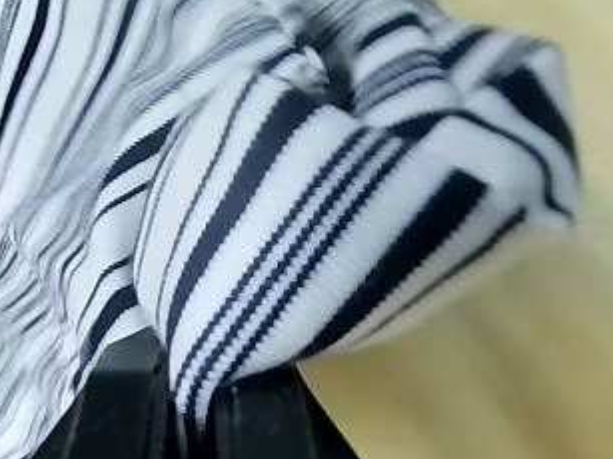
Operator: Report the depth value at pixel (204, 342).
Robot: 2.6 in
Operator: Give me the range from the camera to pixel (556, 298).
Robot: 6.4 in
Operator: What distance separates pixel (204, 342) from pixel (382, 204)?
Robot: 1.0 in
Operator: How far would I have to move to get from pixel (34, 152) to pixel (596, 234) in a straight line?
Robot: 5.7 in
Operator: How do pixel (34, 152) and pixel (382, 204) compare, which is closer to the camera?
Robot: pixel (382, 204)
Operator: Is pixel (298, 390) more in the foreground than pixel (562, 312)? Write 1 for yes and 0 for no.
Robot: 1
Operator: I'd like the distance from the camera to pixel (596, 234).
Robot: 6.6 in
Operator: Now find how far pixel (298, 390) is from pixel (562, 312).
Robot: 4.6 in
